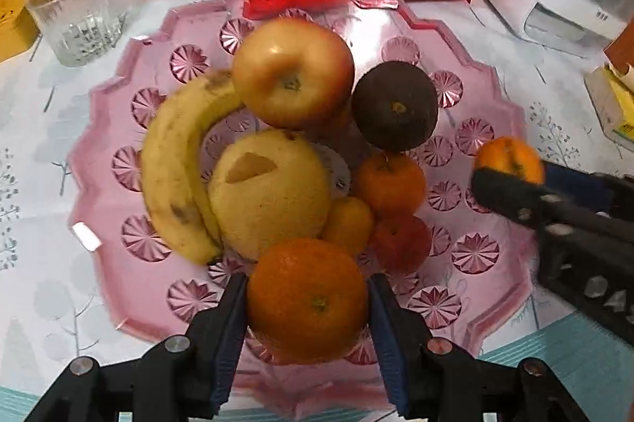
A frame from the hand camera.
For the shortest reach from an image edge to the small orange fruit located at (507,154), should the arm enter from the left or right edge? right
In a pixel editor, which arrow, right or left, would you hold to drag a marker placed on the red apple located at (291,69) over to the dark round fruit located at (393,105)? right
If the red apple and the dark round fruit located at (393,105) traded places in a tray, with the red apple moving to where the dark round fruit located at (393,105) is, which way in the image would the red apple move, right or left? right
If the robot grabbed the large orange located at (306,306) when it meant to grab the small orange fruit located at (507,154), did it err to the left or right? left
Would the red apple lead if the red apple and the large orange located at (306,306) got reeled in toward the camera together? no
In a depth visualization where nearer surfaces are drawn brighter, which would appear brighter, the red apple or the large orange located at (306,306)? the large orange
